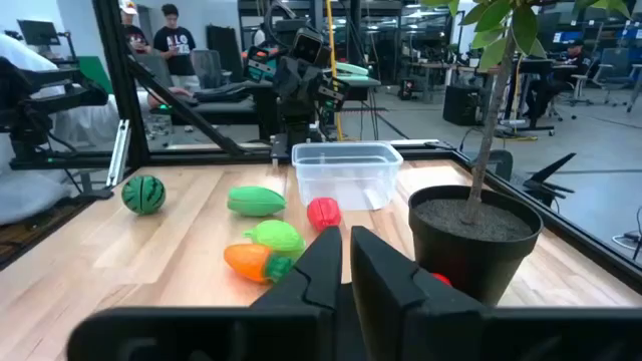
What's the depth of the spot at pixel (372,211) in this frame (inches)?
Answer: 20.6
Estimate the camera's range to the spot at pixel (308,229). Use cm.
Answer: 47.6
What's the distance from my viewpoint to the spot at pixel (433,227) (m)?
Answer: 0.289
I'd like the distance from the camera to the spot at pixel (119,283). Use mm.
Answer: 366
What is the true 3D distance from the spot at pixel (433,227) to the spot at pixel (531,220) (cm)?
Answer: 10.6
